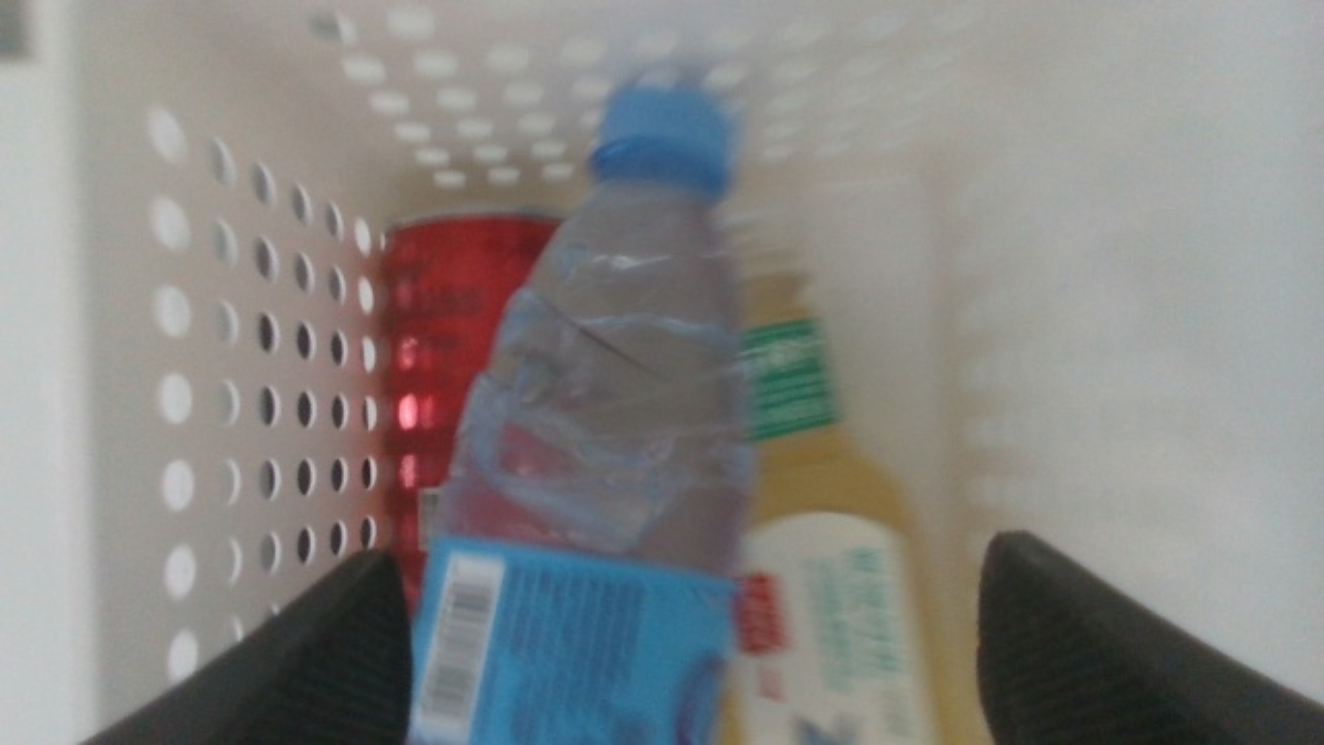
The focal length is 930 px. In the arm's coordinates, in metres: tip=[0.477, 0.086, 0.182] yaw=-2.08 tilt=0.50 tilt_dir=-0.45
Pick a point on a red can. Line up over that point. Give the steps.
Red can: at (445, 311)
Going straight down, the gripper lands at: (704, 560)
Gap right in the image ≈ -0.069 m
Gap up in the image ≈ 0.067 m
Image right, in the arm's axes = (cos(yaw), sin(yaw)) = (cos(-2.08), sin(-2.08)) = (-0.487, -0.873)
Image up, in the arm's axes = (-sin(yaw), cos(yaw)) = (0.873, -0.487)
Move = gap right × image right + gap up × image up = -0.069 × (-0.487, -0.873) + 0.067 × (0.873, -0.487) = (0.092, 0.028) m
Goal = tip + move = (0.477, 0.086) + (0.092, 0.028) = (0.569, 0.114) m
Length of the move = √(0.092² + 0.028²) = 0.096 m
Lined up before moving (within 0.02 m)? 0.096 ≥ 0.02, so no
